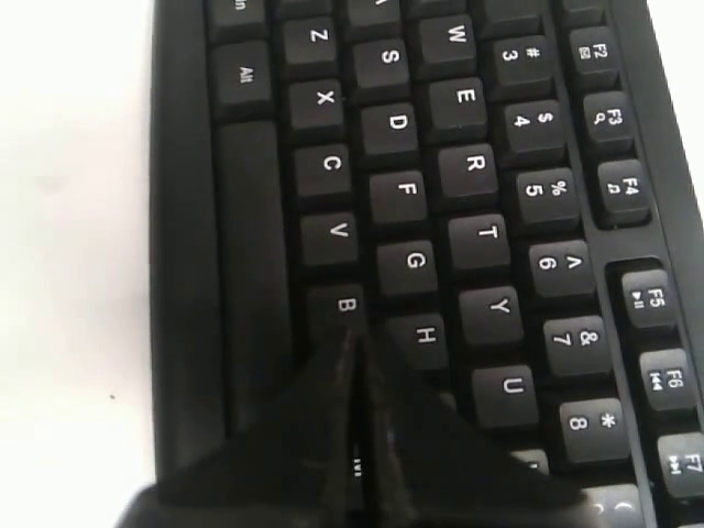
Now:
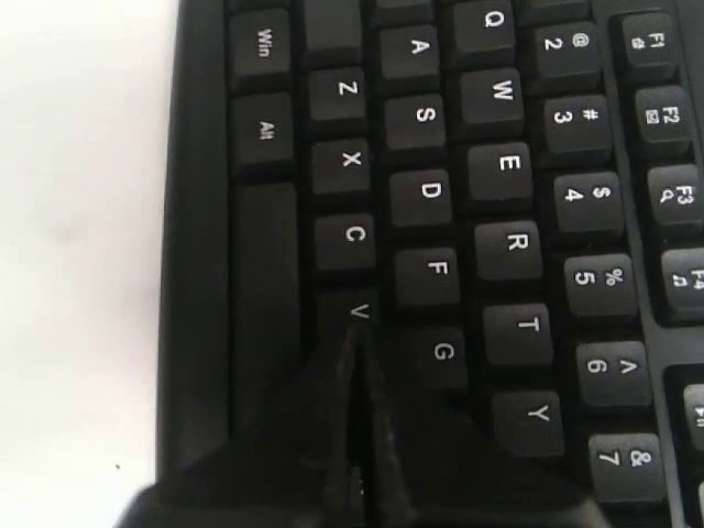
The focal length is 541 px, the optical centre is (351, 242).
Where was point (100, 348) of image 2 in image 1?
[91, 287]
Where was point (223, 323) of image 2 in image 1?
[213, 249]
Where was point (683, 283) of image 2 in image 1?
[617, 190]
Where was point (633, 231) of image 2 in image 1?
[573, 150]
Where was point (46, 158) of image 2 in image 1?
[30, 114]
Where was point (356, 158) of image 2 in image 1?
[330, 96]
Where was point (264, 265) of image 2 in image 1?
[249, 194]
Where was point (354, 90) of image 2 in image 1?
[325, 37]
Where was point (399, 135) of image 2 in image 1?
[368, 75]
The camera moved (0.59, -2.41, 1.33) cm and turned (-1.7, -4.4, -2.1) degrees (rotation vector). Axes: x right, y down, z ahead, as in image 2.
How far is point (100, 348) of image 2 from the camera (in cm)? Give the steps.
Same point in image 1: (91, 287)
Lens distortion: small
With the camera's turn undone = (91, 287) rotated by (1.7, 4.4, 2.1) degrees = (140, 261)
Disparity in y = 261 - 348 = -87 px
Pixels from centre = 261 - 242 = 19 px
Depth = (focal length × move down - pixels from centre × move ahead) / disparity = (541 × (-2.41) - 19 × 1.33) / (-87) = (-1303.81 - 25.27) / (-87) = -1329.08 / (-87) = 15.3 cm
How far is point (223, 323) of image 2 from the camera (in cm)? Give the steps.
Same point in image 1: (213, 249)
Lens distortion: small
With the camera's turn undone = (213, 249) rotated by (1.7, 4.4, 2.1) degrees = (257, 229)
Disparity in y = 229 - 323 = -94 px
Pixels from centre = 229 - 242 = -13 px
Depth = (focal length × move down - pixels from centre × move ahead) / disparity = (541 × (-2.41) - (-13) × 1.33) / (-94) = (-1303.81 - (-17.29)) / (-94) = -1286.52 / (-94) = 13.7 cm
